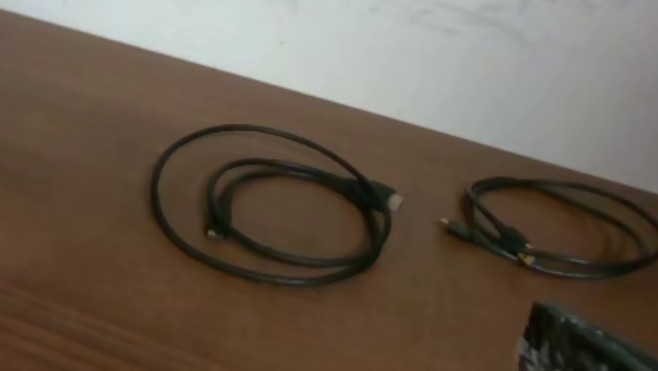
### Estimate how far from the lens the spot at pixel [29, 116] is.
The image puts the spot at pixel [29, 116] at a depth of 44.1 cm.

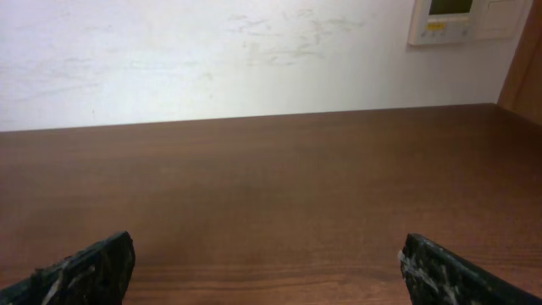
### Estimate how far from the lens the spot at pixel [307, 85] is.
The image puts the spot at pixel [307, 85] at a depth of 59.8 cm.

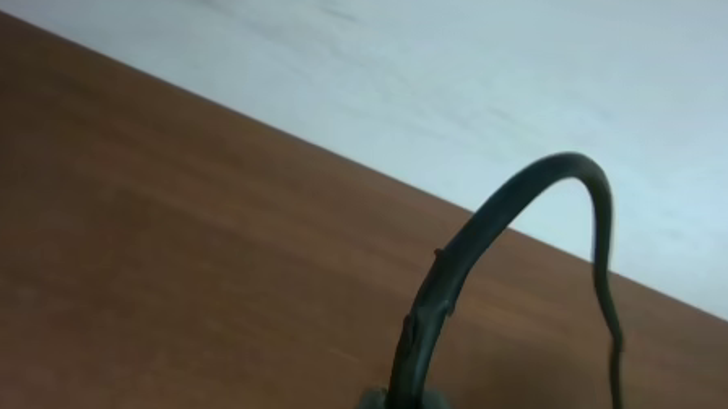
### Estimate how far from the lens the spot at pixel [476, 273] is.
The image puts the spot at pixel [476, 273] at a depth of 58.7 cm.

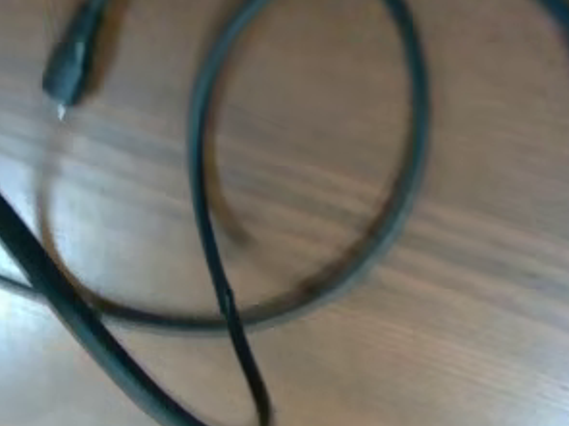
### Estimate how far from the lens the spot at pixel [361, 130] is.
The image puts the spot at pixel [361, 130] at a depth of 21.5 cm.

